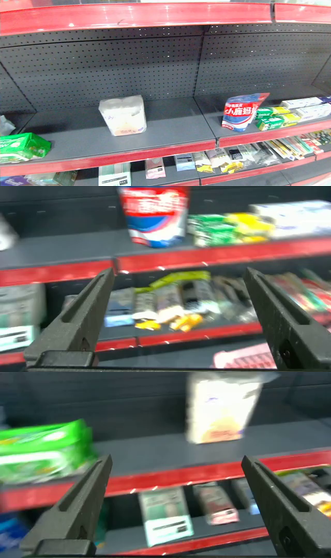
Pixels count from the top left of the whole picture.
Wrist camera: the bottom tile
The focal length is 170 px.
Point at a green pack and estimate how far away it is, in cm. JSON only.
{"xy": [44, 449], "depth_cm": 29.9}
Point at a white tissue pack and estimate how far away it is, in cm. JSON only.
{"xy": [222, 405], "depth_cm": 37.8}
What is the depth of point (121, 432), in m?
0.51
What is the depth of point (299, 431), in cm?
47.3
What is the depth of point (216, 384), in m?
0.35
